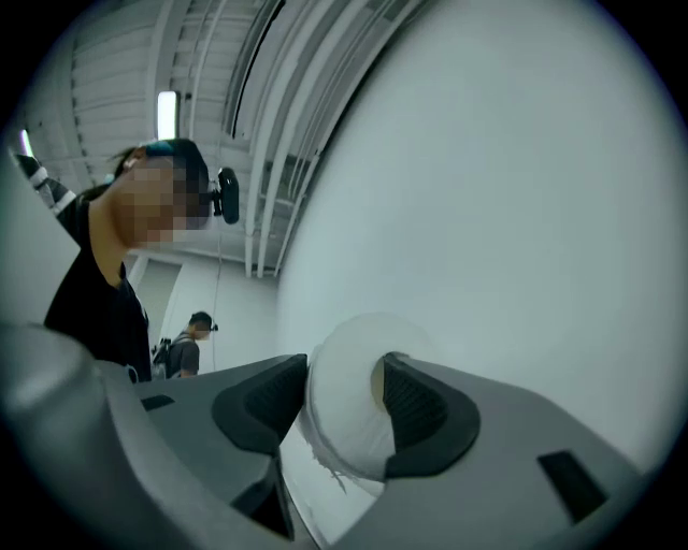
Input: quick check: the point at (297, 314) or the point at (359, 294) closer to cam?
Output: point at (359, 294)
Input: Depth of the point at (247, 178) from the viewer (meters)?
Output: 1.45
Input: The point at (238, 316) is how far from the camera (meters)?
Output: 2.10
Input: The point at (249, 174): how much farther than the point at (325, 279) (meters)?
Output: 0.74
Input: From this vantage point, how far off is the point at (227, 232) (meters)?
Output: 2.03
